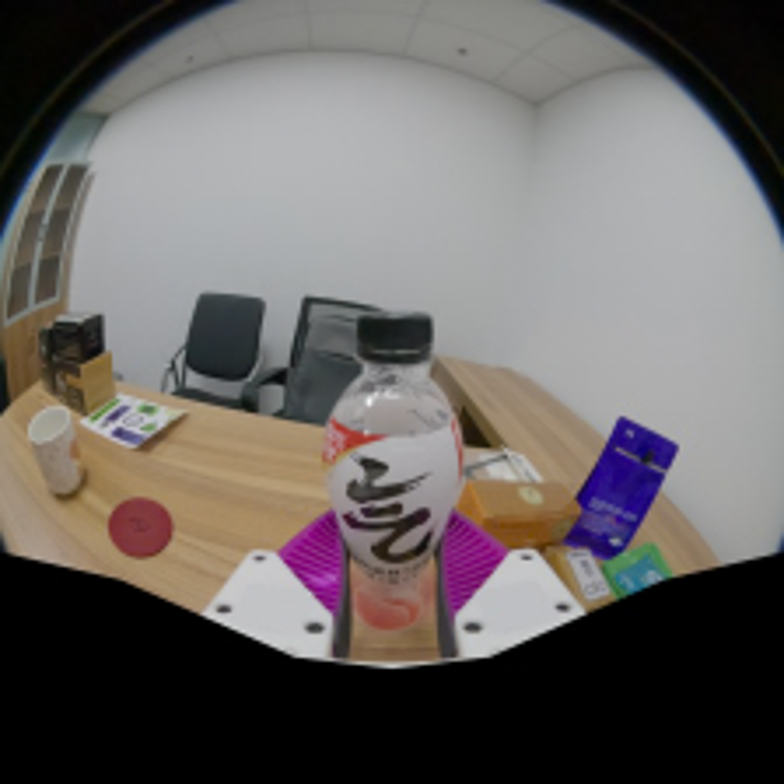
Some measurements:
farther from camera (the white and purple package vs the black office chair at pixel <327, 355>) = black office chair
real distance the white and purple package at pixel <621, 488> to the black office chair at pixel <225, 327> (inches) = 58
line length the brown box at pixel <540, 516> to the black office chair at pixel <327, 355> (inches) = 35
